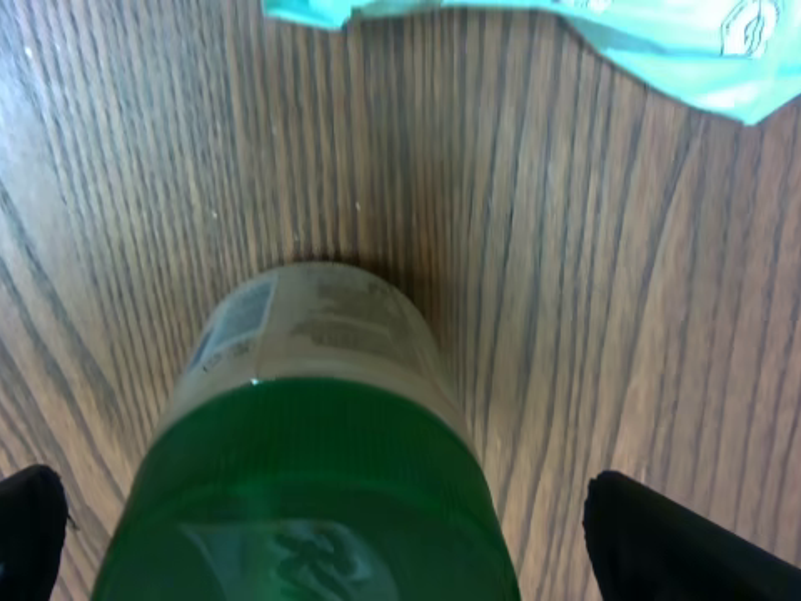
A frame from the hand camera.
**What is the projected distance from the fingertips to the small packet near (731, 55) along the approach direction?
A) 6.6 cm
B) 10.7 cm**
A)

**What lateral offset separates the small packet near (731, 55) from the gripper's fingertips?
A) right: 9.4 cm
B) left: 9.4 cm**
A)

